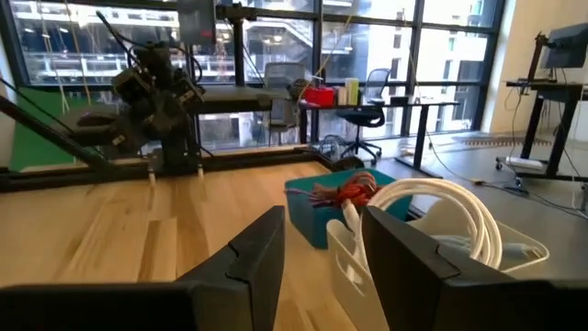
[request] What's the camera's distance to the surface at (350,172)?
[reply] 0.554 m
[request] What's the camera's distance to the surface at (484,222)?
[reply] 0.289 m
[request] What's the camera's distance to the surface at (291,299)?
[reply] 0.335 m
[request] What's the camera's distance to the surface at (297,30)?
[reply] 3.859 m
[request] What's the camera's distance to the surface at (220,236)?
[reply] 0.456 m
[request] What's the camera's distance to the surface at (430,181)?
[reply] 0.334 m
